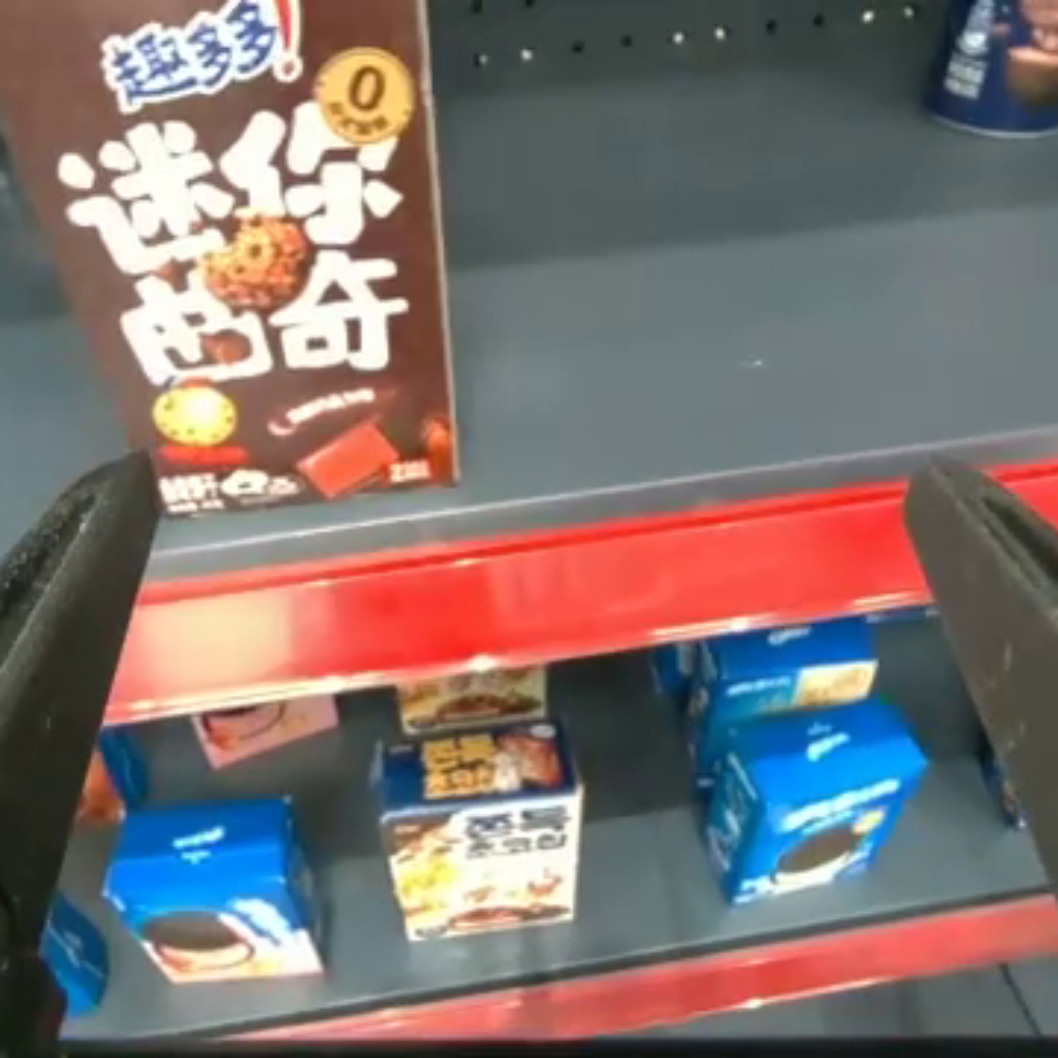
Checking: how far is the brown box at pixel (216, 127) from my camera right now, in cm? In this image, the depth of the brown box at pixel (216, 127) is roughly 20.9 cm.
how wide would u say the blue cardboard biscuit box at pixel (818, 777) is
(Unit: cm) The estimated width of the blue cardboard biscuit box at pixel (818, 777) is 12.2 cm.
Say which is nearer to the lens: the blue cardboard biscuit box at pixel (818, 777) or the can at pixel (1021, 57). In the depth comparison of the blue cardboard biscuit box at pixel (818, 777) and the can at pixel (1021, 57), the closer one is the can.
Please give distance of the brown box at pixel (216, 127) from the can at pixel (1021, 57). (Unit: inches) The direct distance between the brown box at pixel (216, 127) and the can at pixel (1021, 57) works out to 13.7 in.
